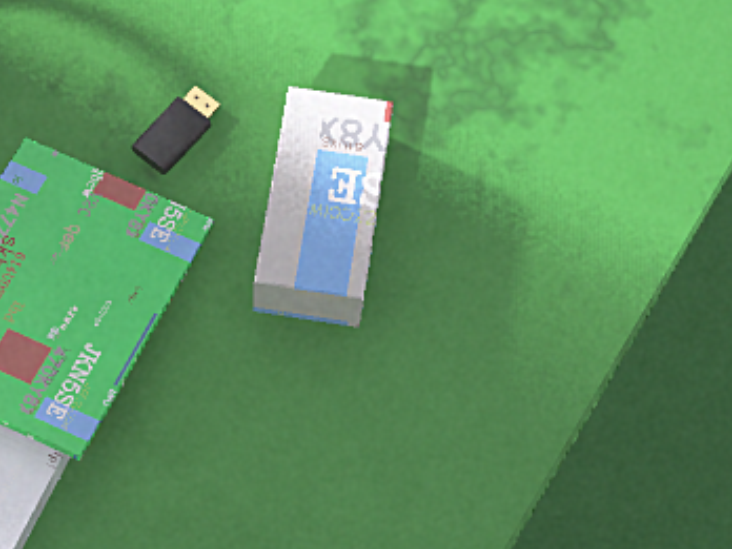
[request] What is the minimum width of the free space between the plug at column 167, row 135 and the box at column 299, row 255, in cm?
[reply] 3.0
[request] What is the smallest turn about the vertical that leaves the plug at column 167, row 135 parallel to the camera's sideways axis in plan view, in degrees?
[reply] 51
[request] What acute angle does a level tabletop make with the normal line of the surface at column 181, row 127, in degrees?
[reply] 88
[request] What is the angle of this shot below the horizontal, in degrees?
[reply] 69
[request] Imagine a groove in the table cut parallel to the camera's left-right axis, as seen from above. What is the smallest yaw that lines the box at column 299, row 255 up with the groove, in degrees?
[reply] 82
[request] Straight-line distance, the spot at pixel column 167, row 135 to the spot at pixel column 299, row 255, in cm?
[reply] 9.1
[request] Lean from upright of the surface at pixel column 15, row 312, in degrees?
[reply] 80
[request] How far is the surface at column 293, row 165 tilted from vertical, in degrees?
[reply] 90
